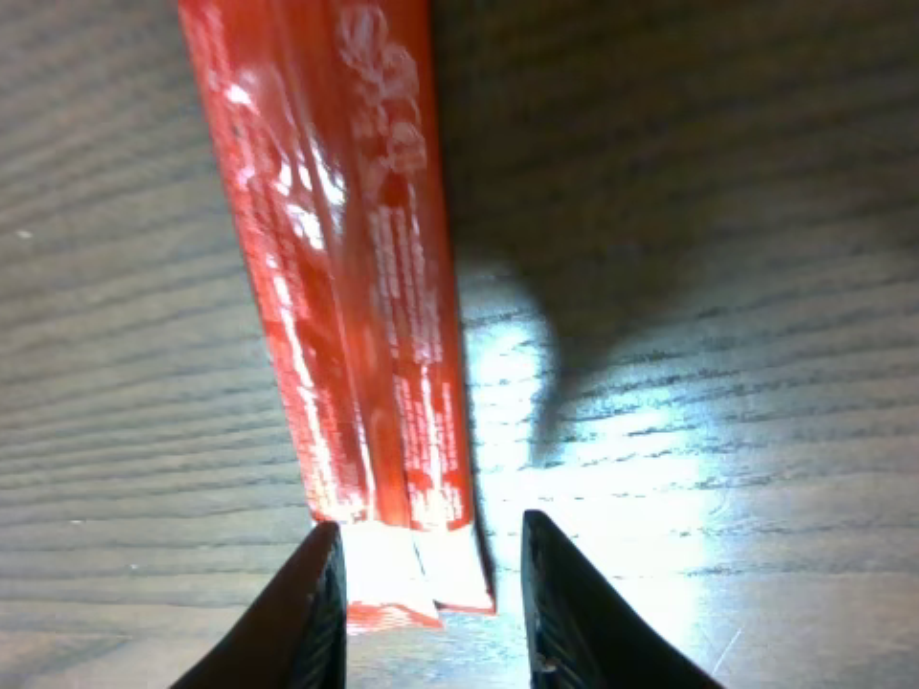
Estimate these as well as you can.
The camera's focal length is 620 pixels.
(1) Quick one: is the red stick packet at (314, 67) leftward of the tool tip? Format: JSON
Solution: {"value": true}
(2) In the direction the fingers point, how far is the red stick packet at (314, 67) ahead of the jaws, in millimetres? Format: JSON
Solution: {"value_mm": 8}
